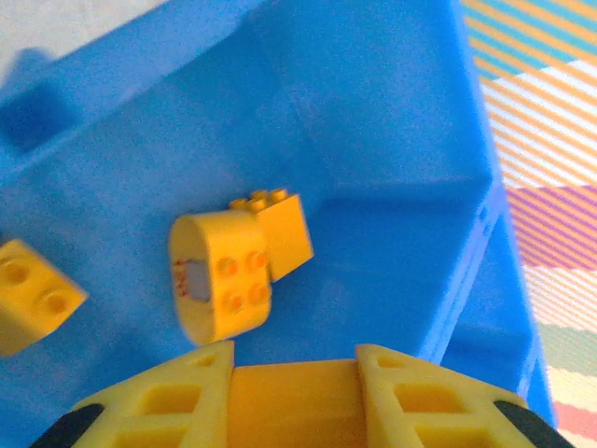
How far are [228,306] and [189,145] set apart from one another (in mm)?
86

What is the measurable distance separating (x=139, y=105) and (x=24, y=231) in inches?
2.89

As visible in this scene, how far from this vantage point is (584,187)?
0.788 ft

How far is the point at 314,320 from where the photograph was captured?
18.8 centimetres

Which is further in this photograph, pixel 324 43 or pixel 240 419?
pixel 324 43

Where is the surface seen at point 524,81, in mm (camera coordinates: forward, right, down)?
(214, 136, -85)

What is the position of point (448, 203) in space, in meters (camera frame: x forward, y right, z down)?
(0.202, 0.086, -0.012)

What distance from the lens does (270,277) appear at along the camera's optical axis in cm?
19.2

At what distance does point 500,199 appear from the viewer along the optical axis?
20.7cm

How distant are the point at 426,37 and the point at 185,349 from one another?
0.638ft

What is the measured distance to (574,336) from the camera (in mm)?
350

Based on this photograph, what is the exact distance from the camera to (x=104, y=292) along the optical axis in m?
0.164

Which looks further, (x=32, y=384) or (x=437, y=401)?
(x=32, y=384)

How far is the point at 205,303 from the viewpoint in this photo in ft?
0.545

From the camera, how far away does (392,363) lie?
79mm

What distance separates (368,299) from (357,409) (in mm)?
105

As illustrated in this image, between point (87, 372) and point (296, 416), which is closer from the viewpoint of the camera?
point (296, 416)
